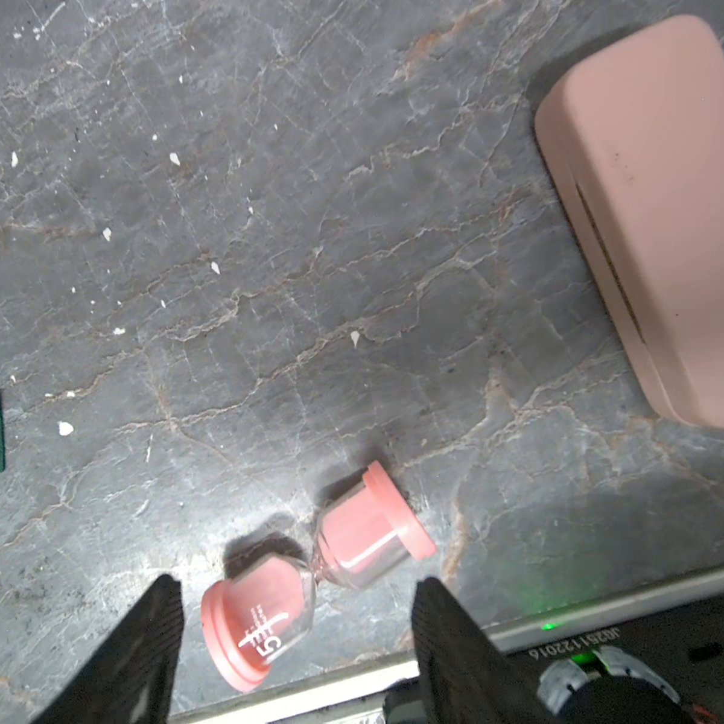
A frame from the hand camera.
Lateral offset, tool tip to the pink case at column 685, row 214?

16.1 centimeters to the right

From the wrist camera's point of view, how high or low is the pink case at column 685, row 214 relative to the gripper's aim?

6.3 centimeters up

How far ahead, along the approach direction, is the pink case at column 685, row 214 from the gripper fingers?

12.0 centimeters

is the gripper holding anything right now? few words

Nothing, the jaws are open

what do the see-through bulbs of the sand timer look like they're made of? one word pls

Glass

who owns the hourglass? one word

Unknown

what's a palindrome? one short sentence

It's a word or phrase that reads the same forwards and backwards.

